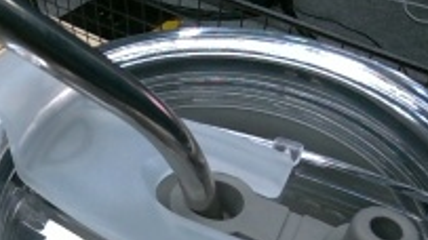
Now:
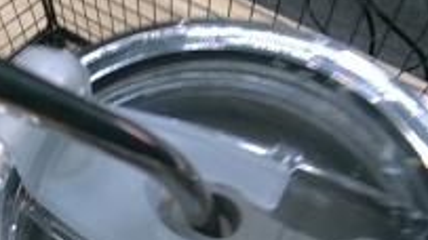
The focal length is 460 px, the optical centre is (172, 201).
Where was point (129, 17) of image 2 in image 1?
hidden
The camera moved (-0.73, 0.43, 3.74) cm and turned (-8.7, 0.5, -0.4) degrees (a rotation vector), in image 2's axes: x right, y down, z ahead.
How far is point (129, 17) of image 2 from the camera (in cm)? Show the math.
Match in image 1: hidden, so can't triangulate
Depth ≈ 36.3 cm
